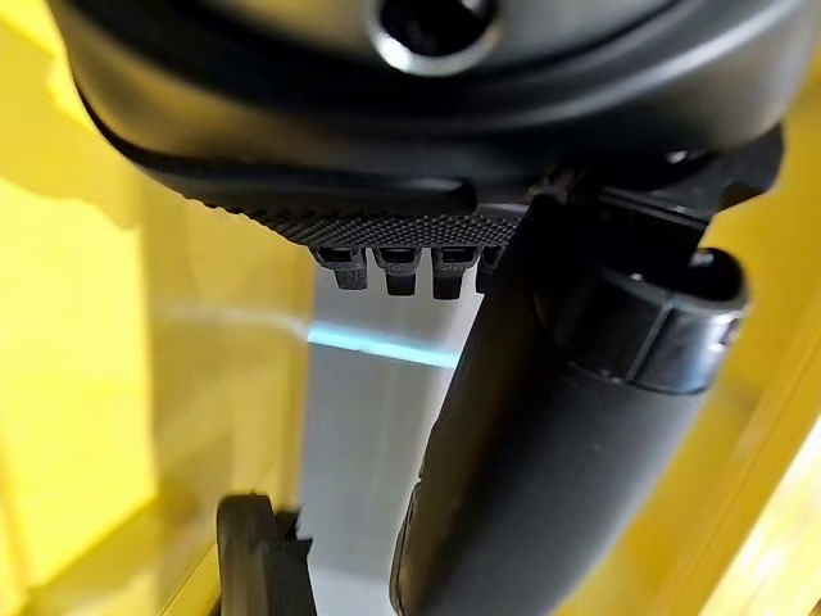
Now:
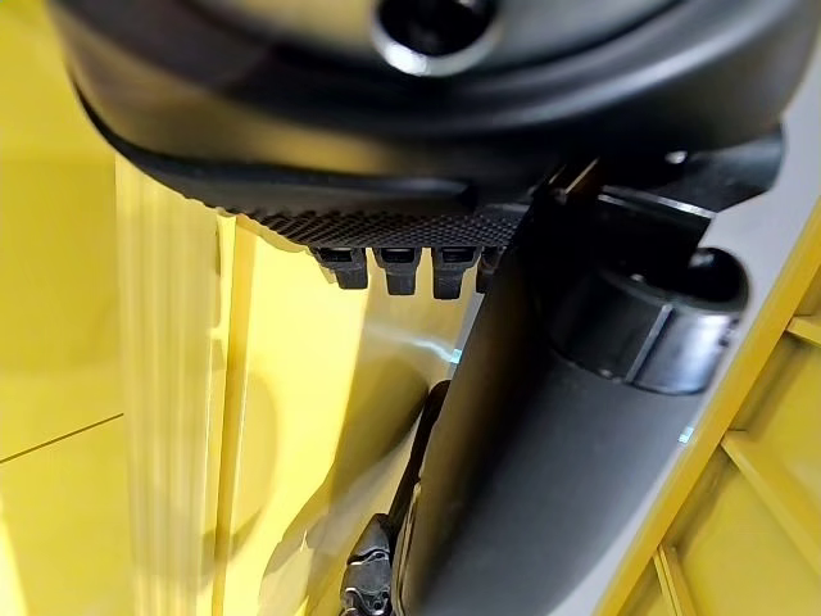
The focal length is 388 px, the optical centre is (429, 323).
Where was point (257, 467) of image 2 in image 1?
[61, 428]
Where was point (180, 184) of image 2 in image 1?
on the gripper
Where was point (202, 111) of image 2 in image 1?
on the gripper
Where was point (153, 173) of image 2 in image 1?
on the gripper
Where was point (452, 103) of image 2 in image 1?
on the gripper
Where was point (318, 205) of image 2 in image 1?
on the gripper
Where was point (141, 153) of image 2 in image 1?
on the gripper
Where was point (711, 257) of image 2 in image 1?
on the gripper
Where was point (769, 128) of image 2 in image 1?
on the gripper
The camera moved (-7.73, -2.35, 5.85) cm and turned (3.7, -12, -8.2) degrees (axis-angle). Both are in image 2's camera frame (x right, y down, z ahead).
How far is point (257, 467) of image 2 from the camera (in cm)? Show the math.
Same point in image 1: (61, 428)
Lens distortion: small
Without the rotation = (61, 428) rotated by (-3.7, 12, 8.2) degrees = (177, 396)
Disparity in x = 177 - 257 = -80 px
Pixels from centre = 177 - 429 = -252 px
Depth = (focal length · move right - pixels from centre · move ahead) / disparity = (388 · (-7.73) - (-252) · 5.85) / (-80) = (-2999.24 - (-1474.2)) / (-80) = -1525.04 / (-80) = 19.1 cm
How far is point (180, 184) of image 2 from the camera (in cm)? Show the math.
Same point in image 1: it moves with the camera, so can't triangulate
Estimated depth ≈ 6.6 cm
